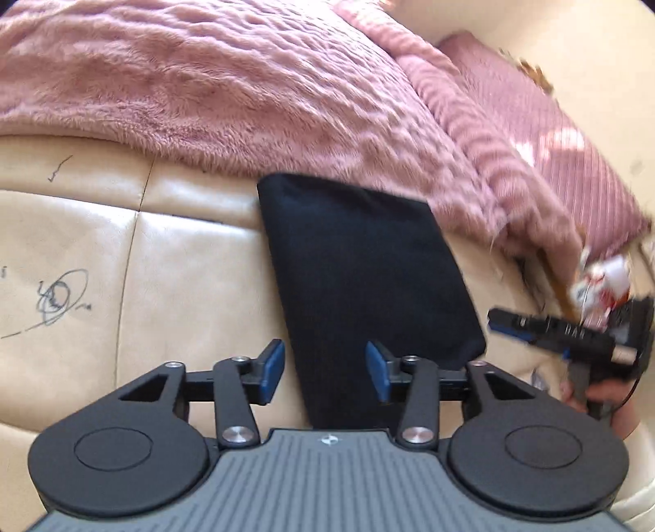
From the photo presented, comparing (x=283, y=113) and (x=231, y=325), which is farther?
(x=283, y=113)

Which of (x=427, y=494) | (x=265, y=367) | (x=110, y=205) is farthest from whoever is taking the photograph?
(x=110, y=205)

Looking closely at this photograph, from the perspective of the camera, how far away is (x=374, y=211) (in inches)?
12.73

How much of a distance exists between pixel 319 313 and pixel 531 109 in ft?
5.872

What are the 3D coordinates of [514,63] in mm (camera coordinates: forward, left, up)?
(1410, -1290, 1440)

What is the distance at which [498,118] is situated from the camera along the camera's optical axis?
1391 millimetres

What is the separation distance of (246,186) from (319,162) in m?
0.097

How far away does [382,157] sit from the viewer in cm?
41.8

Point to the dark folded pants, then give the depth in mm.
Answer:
(364, 278), 267 mm

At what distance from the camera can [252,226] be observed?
264 mm

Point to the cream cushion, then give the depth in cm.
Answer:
[183, 262], 21.1 cm

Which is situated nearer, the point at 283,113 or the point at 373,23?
the point at 283,113

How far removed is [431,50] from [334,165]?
3.813 ft

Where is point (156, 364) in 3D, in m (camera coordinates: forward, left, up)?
(0.164, 0.107, -0.058)

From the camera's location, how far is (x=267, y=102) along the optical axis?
0.313 m

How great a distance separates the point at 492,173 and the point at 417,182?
27.2cm

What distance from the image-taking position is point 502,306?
49.4 centimetres

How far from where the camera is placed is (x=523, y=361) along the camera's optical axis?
16.35 inches

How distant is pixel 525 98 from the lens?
4.117 feet
